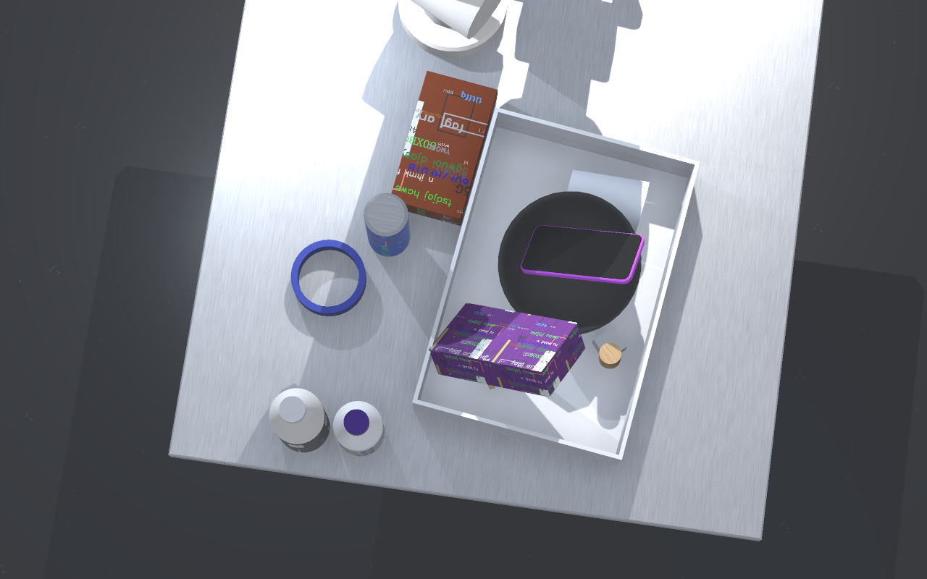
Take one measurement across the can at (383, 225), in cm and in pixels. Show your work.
True span ≈ 5.2 cm
Opposite edges: (366, 229), (408, 220)
Span in pixels = √((408 - 366)² + (229 - 220)²) = 43 px
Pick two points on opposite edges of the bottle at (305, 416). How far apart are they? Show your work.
True span ≈ 6.2 cm
Opposite edges: (277, 435), (322, 406)
Span in pixels = √((322 - 277)² + (435 - 406)²) = 54 px
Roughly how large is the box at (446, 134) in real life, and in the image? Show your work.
True span ≈ 17.9 cm
Opposite edges: (424, 216), (462, 80)
Span in pixels = √((462 - 424)² + (216 - 80)²) = 141 px
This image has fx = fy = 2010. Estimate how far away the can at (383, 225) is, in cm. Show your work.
Distance from the camera = focal length · true span / span in pixels = 2010 · 5.2 / 43 = 243.1 cm
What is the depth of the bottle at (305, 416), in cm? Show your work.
Distance from the camera = focal length · true span / span in pixels = 2010 · 6.2 / 54 = 230.8 cm
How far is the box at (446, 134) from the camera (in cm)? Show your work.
Distance from the camera = focal length · true span / span in pixels = 2010 · 17.9 / 141 = 255.2 cm
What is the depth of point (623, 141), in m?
2.47
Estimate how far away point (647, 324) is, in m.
2.50
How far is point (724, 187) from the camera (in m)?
2.54
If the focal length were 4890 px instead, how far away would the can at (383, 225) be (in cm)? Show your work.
Distance from the camera = focal length · true span / span in pixels = 4890 · 5.2 / 43 = 591.3 cm
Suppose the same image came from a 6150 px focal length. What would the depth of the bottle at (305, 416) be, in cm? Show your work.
Distance from the camera = focal length · true span / span in pixels = 6150 · 6.2 / 54 = 706.1 cm
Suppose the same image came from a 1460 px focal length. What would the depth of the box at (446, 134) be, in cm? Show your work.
Distance from the camera = focal length · true span / span in pixels = 1460 · 17.9 / 141 = 185.3 cm
